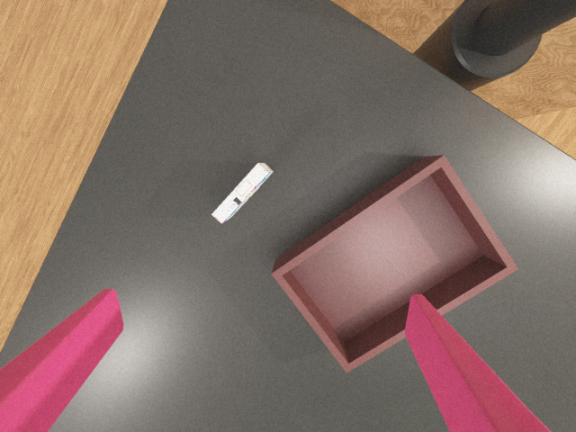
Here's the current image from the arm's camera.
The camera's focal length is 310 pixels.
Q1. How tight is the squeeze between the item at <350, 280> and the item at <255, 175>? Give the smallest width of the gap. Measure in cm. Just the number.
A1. 7.5

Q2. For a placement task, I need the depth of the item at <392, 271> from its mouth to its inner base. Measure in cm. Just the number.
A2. 4.3

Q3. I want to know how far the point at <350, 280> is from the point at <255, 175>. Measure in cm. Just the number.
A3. 17.3

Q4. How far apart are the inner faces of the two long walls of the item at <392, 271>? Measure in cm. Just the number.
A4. 12.6

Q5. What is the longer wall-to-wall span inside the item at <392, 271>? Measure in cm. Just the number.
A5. 19.6

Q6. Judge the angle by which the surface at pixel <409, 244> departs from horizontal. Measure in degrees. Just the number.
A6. 0

